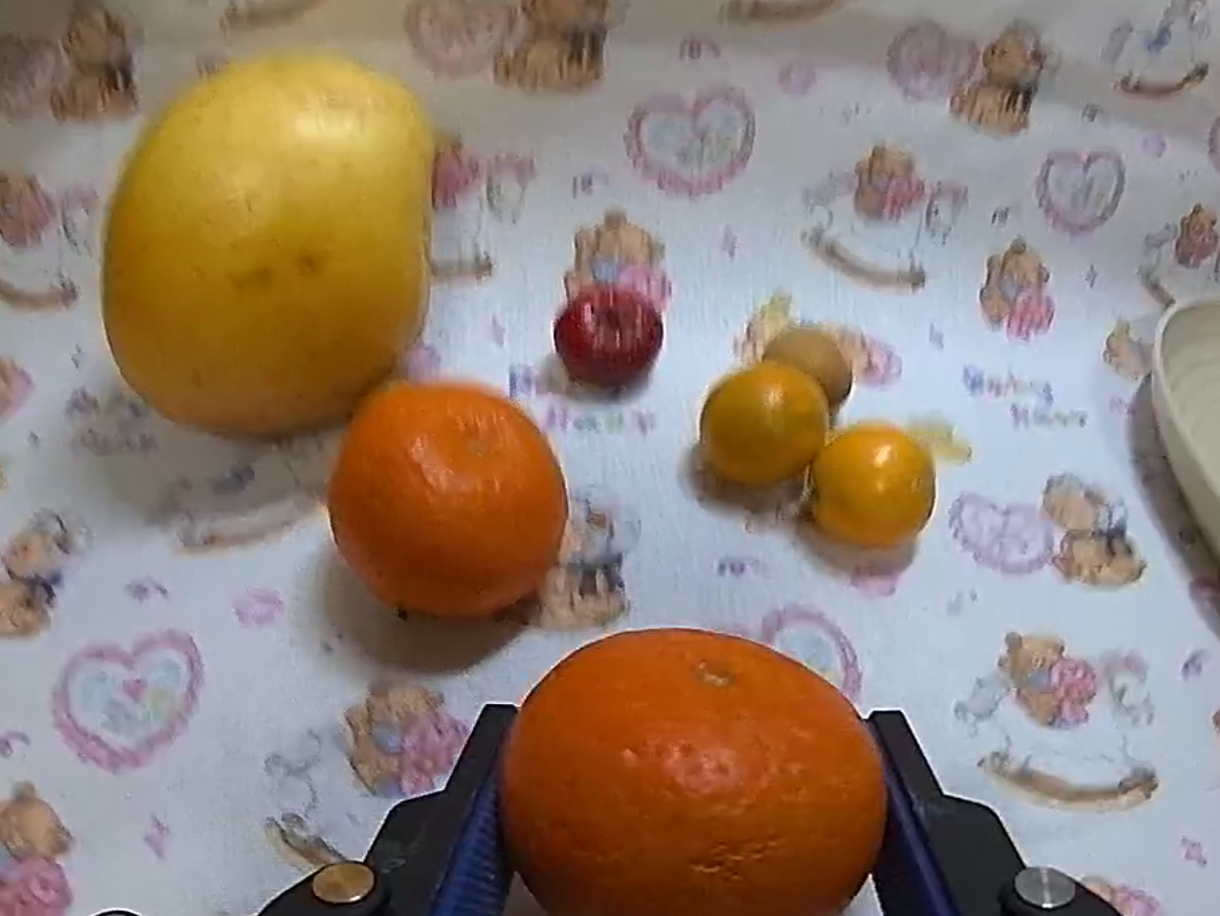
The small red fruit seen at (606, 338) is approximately three centimetres in width.
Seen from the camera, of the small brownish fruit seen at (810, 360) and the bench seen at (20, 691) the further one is the small brownish fruit.
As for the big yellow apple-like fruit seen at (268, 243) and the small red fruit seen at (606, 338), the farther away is the small red fruit.
